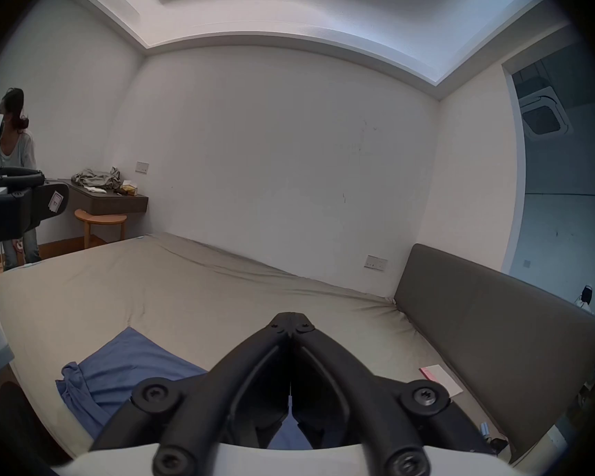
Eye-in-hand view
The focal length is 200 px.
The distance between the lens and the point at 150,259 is ninety-two centimetres.
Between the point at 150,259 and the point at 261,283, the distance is sixty-nine centimetres.
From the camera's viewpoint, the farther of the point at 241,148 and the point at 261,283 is the point at 241,148.
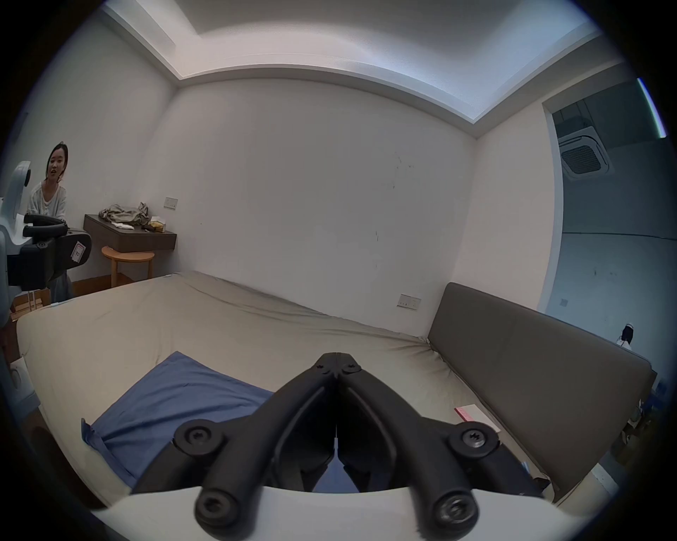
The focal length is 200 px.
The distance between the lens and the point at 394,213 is one hundred thirty-eight centimetres.
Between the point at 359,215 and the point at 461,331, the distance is one hundred four centimetres.
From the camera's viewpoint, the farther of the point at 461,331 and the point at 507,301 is the point at 461,331.
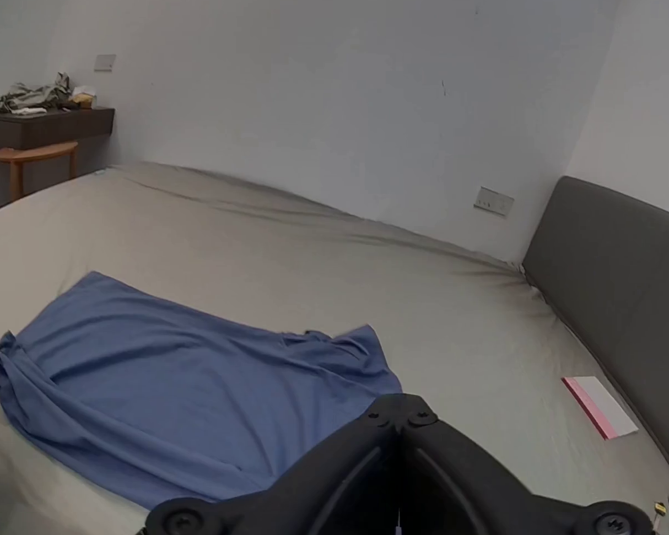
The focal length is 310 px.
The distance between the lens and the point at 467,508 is five centimetres.
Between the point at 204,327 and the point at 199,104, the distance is one hundred twenty centimetres.
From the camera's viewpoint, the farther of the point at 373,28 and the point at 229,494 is the point at 373,28.
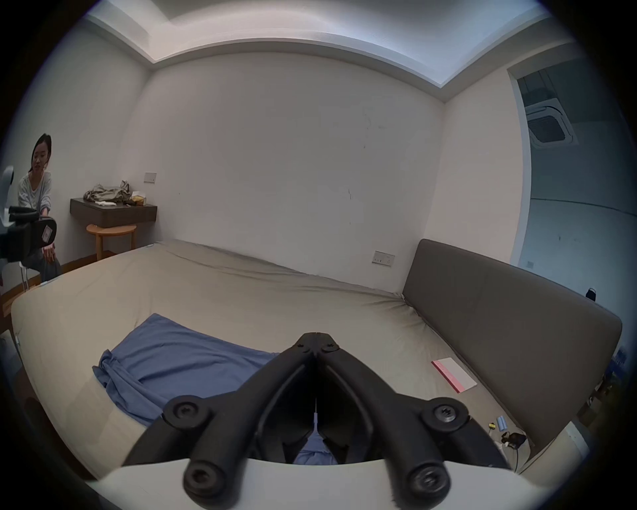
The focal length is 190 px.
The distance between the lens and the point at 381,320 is ninety-six centimetres.
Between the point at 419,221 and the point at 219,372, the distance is one hundred fifty-seven centimetres.
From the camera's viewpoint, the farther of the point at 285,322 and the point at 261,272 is the point at 261,272.
